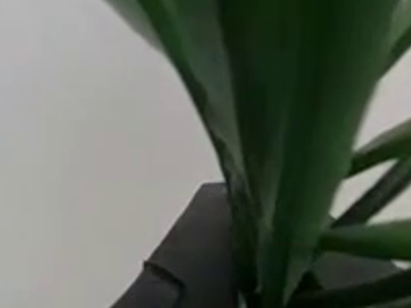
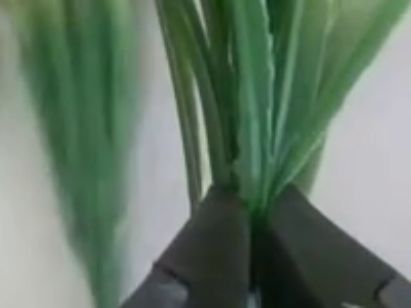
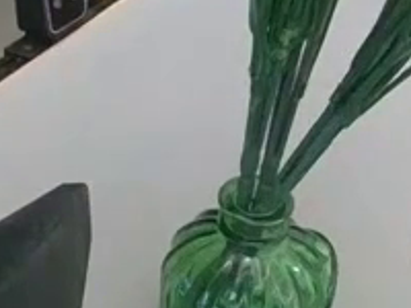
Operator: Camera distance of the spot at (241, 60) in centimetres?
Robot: 45.4 centimeters
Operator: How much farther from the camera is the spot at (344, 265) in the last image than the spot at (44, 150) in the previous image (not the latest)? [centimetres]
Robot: 7.8 centimeters
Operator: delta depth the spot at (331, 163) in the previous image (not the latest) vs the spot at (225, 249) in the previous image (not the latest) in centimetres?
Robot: 15.9 centimeters
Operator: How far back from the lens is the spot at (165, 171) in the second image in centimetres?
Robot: 23.9 centimeters
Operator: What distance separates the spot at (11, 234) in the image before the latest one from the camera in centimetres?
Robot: 23.8 centimeters
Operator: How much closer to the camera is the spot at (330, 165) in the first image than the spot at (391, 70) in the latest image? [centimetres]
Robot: 11.3 centimeters
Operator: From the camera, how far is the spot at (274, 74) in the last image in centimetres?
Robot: 19.8 centimeters
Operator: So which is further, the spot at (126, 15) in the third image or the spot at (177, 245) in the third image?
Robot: the spot at (126, 15) in the third image
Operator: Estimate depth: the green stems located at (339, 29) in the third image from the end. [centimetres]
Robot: 6.7 centimeters
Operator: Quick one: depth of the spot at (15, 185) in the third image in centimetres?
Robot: 34.1 centimeters
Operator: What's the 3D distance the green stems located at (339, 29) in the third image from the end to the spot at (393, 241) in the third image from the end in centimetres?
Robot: 2.6 centimeters
